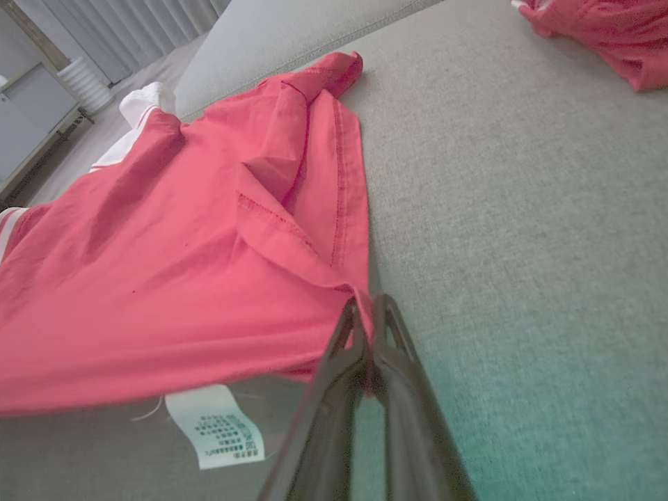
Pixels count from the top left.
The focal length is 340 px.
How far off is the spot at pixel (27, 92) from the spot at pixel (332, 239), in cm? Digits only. 323.4
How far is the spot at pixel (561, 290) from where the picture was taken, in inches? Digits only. 5.1
